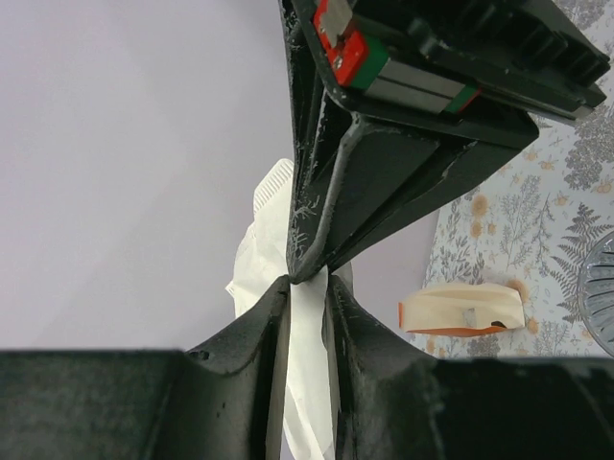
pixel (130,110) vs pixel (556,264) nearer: Pixel (556,264)
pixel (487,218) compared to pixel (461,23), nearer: Pixel (461,23)
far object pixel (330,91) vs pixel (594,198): Pixel (594,198)
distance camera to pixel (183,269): 69cm
